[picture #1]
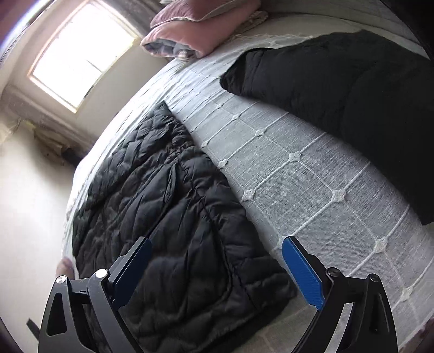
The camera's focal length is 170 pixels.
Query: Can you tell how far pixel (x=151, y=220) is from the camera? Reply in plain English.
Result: The camera depth at pixel (x=151, y=220) is 8.9 in.
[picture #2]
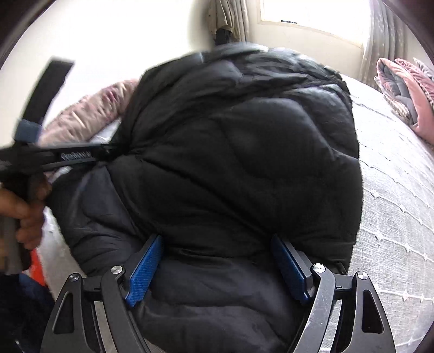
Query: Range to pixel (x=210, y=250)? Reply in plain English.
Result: Along the camera's viewing axis, pixel (x=210, y=250) is 4.0 in out.
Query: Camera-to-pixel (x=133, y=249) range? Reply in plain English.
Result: Pixel (x=133, y=249) appears at a camera distance of 4.0 in.
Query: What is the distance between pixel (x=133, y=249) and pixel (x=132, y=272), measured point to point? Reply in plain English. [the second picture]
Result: Measured in 3D, the distance from pixel (x=133, y=249) to pixel (x=132, y=272) is 1.5 in.
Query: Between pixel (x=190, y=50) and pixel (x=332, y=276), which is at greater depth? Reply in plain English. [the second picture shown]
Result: Of pixel (x=190, y=50) and pixel (x=332, y=276), the one farther from the camera is pixel (x=190, y=50).
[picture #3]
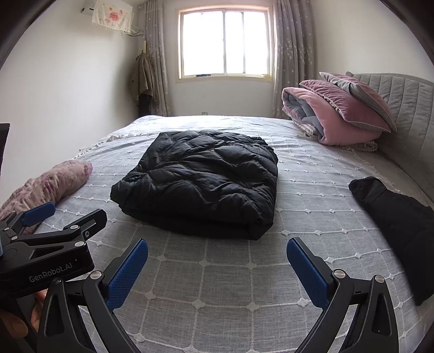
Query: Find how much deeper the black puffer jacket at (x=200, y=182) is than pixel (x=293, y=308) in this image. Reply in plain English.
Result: The black puffer jacket at (x=200, y=182) sits deeper in the scene than pixel (x=293, y=308), by 3.6 in.
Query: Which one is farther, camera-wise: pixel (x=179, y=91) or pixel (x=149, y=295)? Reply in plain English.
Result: Between pixel (x=179, y=91) and pixel (x=149, y=295), the more distant from the lens is pixel (x=179, y=91).
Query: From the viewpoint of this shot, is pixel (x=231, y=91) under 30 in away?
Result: no
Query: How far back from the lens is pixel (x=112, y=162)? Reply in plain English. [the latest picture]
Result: Pixel (x=112, y=162) is at a depth of 22.7 in.
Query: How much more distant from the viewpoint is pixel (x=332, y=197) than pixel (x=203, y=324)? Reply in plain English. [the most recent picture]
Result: The front-to-back separation from pixel (x=203, y=324) back to pixel (x=332, y=197) is 8.6 in.
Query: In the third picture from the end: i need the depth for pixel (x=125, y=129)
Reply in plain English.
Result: Seen from the camera, pixel (x=125, y=129) lies at a depth of 27.6 in.
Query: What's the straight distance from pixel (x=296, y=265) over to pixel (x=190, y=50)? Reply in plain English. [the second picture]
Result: The straight-line distance between pixel (x=296, y=265) and pixel (x=190, y=50) is 85.5 in.
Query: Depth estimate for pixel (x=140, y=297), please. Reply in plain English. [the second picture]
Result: Pixel (x=140, y=297) is at a depth of 2.5 in.
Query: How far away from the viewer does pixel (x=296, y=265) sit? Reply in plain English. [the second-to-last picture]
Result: Seen from the camera, pixel (x=296, y=265) lies at a depth of 3.0 in.
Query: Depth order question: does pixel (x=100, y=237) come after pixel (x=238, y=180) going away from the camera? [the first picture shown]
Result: yes
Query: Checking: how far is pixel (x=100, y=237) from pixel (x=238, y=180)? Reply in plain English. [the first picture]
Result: The 3D distance between pixel (x=100, y=237) and pixel (x=238, y=180) comes to 15.5 in.
